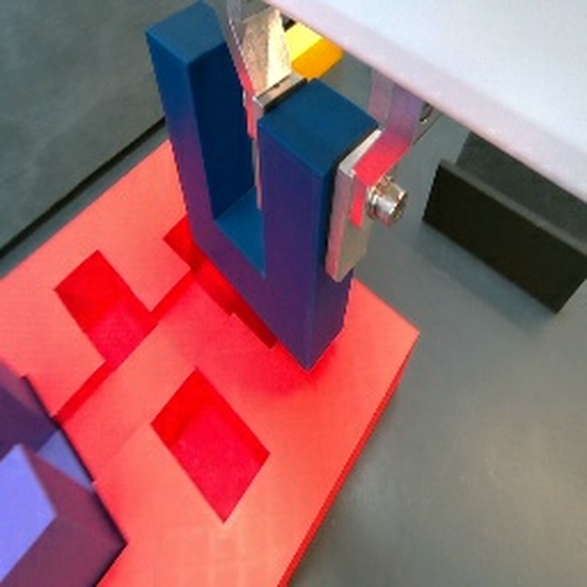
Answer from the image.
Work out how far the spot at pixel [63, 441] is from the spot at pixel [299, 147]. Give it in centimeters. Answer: 18.3 centimeters
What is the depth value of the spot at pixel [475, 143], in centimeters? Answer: 33.2 centimeters
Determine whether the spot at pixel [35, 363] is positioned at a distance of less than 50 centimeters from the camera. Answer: yep
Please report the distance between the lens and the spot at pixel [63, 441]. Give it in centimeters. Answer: 20.2 centimeters
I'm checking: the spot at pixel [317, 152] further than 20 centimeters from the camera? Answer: nope
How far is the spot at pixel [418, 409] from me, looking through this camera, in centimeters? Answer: 25.0 centimeters
